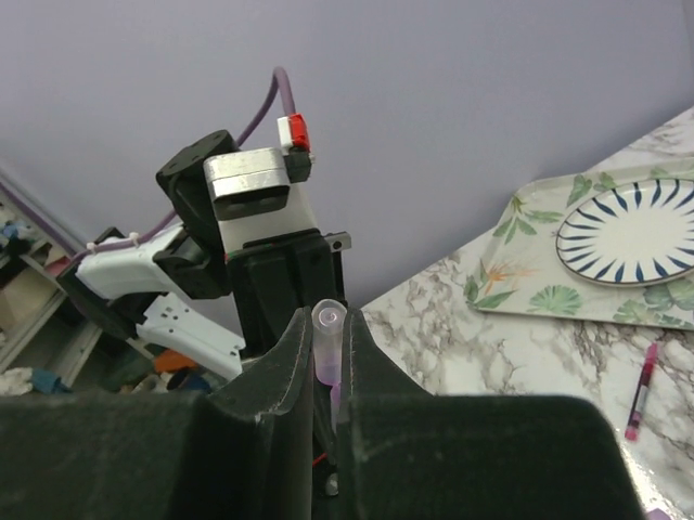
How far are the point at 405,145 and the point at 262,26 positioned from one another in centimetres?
28.6

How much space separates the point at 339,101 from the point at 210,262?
1.391ft

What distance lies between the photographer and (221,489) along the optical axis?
4.9 cm

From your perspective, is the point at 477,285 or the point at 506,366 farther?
the point at 477,285

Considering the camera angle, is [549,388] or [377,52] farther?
[377,52]

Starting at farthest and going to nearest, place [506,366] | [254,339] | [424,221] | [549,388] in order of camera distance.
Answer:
[424,221]
[506,366]
[549,388]
[254,339]

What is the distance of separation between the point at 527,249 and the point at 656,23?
1.351ft

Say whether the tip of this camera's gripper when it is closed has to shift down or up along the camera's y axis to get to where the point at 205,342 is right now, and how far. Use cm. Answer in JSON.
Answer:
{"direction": "down", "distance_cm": 8.6}

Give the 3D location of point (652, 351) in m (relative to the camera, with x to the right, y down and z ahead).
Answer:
(0.332, 0.098, 0.462)

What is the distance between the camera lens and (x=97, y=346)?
2905 mm

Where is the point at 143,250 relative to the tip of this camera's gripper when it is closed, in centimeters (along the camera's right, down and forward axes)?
(-20.2, -3.1, 27.8)

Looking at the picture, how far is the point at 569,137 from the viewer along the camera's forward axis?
74.8 centimetres

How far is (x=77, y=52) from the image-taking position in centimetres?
59.9

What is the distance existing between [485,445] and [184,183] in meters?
0.30

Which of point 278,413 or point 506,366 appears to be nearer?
point 278,413

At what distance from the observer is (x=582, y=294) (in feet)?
1.85

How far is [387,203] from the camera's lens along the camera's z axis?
77.4 cm

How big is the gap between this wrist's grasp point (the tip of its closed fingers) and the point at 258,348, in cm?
15.1

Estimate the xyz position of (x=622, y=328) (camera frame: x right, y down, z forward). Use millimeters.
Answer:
(327, 80, 504)

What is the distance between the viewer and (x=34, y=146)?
0.66 m

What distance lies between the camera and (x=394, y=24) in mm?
632

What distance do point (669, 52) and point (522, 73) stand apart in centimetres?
25.1

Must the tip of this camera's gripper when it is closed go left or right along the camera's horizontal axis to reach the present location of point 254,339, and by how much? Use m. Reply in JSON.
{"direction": "left", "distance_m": 0.057}

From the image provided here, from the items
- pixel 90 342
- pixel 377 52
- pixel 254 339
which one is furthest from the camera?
pixel 90 342

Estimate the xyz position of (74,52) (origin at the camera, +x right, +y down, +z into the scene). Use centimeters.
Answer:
(-39.2, -29.9, 59.9)

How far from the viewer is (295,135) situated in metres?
0.24

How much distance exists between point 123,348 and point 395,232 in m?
2.82
